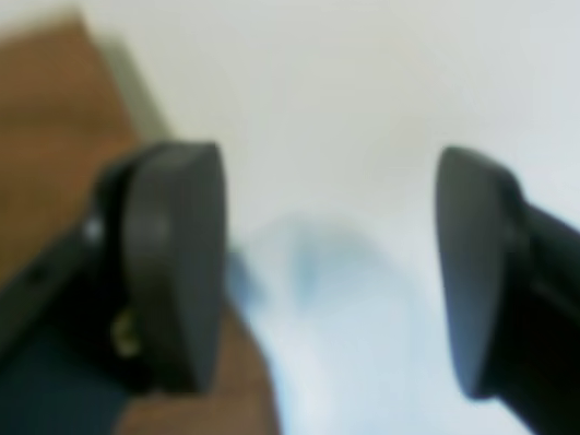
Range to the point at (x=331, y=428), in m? About 0.182 metres.
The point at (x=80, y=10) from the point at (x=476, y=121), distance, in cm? About 11.9 centimetres.
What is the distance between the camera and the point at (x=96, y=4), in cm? About 17.3 centimetres.
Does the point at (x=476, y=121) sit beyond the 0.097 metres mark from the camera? Yes.
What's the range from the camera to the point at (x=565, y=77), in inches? About 7.1 inches.
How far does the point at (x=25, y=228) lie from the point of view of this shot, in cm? About 17.2 centimetres.
